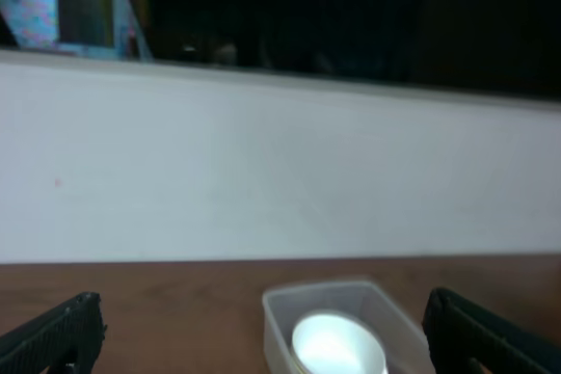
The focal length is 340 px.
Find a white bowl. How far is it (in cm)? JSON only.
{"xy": [335, 343], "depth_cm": 47.0}
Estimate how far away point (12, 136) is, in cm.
54.1
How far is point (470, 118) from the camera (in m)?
0.678
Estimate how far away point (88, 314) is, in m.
0.088
